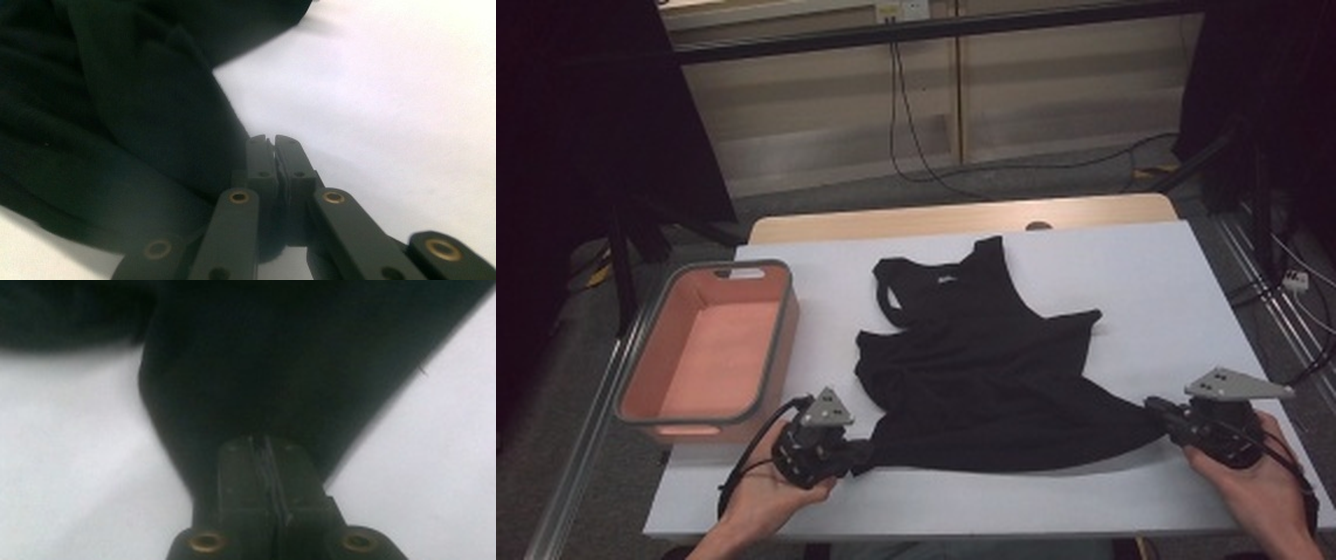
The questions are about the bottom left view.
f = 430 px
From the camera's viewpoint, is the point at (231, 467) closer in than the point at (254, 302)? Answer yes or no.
yes
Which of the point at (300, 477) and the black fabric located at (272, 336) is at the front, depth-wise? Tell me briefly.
The point at (300, 477) is closest.
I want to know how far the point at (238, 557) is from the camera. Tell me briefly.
Estimated at 6.5 centimeters.
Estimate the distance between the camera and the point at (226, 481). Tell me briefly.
Roughly 8.7 centimeters.
